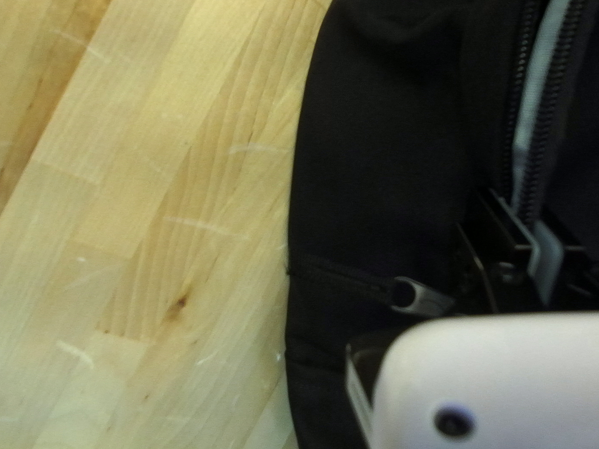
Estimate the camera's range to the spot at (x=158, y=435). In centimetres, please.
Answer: 26.2 centimetres
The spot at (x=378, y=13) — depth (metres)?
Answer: 0.208 metres
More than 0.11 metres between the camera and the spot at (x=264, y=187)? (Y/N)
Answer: Y
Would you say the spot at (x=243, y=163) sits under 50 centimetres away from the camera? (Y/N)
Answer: Y
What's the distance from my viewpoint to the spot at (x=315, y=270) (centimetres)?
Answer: 23.4 centimetres
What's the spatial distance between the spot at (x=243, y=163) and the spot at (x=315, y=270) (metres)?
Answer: 0.067 metres
